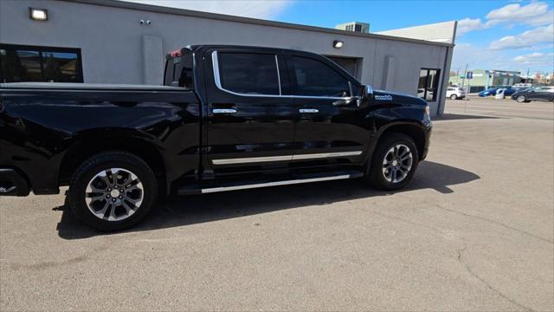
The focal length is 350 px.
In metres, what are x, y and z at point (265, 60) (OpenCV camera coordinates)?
(-0.14, -1.15, 4.22)

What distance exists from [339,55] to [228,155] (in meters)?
10.6

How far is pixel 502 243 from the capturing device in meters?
3.62

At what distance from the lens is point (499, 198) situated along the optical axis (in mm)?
5055

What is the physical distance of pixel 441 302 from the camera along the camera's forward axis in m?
2.60

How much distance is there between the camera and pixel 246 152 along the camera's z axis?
4.07 m

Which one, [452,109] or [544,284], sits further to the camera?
[452,109]

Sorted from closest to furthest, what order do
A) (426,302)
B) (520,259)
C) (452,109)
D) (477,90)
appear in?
(426,302) < (520,259) < (452,109) < (477,90)

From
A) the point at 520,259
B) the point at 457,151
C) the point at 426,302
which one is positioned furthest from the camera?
the point at 457,151

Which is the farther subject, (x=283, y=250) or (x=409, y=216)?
(x=409, y=216)

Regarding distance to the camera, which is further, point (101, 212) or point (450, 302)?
point (101, 212)

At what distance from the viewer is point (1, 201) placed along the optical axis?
443cm

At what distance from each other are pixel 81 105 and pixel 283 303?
2519 millimetres

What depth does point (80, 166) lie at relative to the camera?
339 centimetres

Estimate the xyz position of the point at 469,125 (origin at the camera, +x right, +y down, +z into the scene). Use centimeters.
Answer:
(801, -128, 1458)

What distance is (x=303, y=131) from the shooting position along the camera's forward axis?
4324mm

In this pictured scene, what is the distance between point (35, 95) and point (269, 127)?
2296mm

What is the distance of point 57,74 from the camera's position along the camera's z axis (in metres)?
8.90

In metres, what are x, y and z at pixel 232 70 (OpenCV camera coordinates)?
(-0.51, -0.98, 4.03)

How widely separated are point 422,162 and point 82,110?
20.8ft

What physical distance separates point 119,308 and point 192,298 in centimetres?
50

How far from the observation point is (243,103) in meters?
3.93

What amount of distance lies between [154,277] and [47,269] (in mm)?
928
